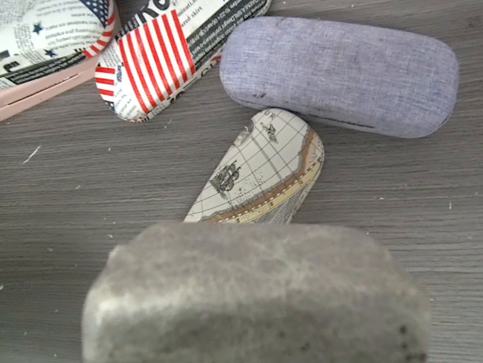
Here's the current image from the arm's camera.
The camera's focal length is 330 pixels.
Which side of the grey fabric case at (368, 78) do I nudge, right or left, so it ends up farther from the middle of the image?

Left.

If this image were displayed mirrored, would the part of the grey fabric case at (368, 78) show up on the left or right half?

Left.

